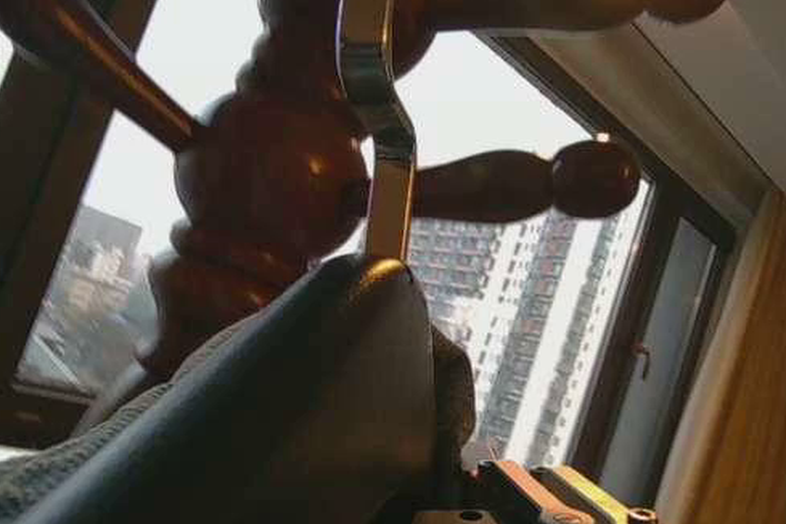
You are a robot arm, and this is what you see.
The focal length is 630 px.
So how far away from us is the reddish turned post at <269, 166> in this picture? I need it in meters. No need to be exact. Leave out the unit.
0.25
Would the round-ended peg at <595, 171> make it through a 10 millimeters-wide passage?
no
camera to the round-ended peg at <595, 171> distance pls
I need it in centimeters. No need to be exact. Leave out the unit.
21
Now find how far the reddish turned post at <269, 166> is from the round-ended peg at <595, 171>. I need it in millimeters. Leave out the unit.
122
